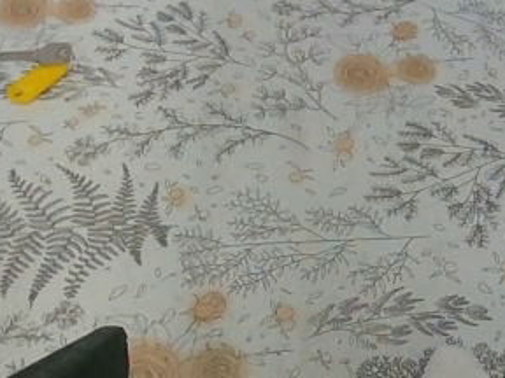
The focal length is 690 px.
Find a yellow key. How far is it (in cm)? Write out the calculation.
Location: (41, 77)
Opposite edges: (11, 101), (61, 63)
Size in pixels = √((61 - 11)² + (101 - 63)²) = 63 px
Physical size ≈ 4.4 cm
Depth = focal length × physical size / size in pixels = 690 × 4.4 / 63 = 48.2 cm
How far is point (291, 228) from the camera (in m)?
0.430
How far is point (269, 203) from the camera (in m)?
0.438
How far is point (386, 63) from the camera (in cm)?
49.8
